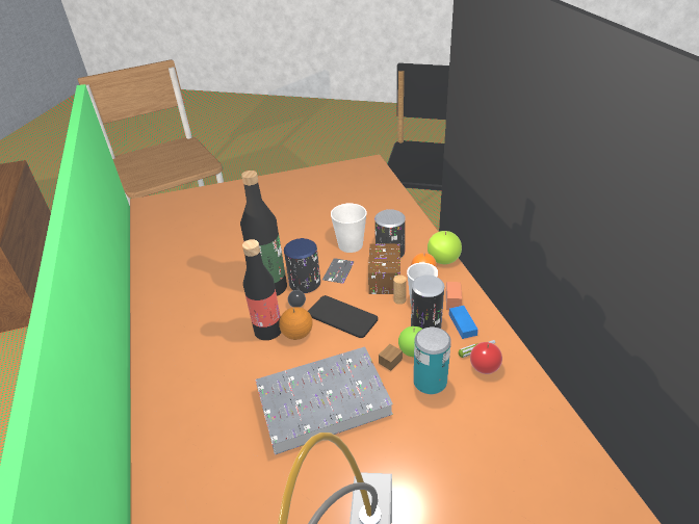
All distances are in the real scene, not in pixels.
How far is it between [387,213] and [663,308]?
635 millimetres

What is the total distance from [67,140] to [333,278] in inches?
24.84

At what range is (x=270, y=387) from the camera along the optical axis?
102.3 centimetres

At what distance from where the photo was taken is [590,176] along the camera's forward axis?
45.12 inches

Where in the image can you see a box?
[383, 267]

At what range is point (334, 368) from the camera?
1048 mm

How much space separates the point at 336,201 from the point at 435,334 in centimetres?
69.6

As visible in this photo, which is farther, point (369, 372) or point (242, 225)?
point (242, 225)

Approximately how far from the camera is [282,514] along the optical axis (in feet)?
1.649

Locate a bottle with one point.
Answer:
(260, 294)

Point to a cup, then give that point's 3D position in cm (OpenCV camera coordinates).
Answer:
(348, 231), at (0.0, -7.5, 132.6)

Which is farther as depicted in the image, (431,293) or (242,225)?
(242,225)

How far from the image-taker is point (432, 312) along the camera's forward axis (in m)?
1.091

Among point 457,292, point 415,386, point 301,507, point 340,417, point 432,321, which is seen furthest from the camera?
point 457,292

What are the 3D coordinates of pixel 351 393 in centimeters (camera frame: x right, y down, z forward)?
(0.4, 24.2, 100.0)

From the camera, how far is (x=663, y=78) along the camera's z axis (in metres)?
0.903

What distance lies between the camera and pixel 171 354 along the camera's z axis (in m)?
1.146

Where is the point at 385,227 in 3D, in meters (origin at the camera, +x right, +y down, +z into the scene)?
(0.085, -0.082, 1.279)

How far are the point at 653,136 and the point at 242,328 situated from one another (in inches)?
35.48

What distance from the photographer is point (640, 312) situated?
108.7cm

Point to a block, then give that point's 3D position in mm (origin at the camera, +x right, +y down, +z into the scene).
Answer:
(454, 294), at (231, 72, 1181)
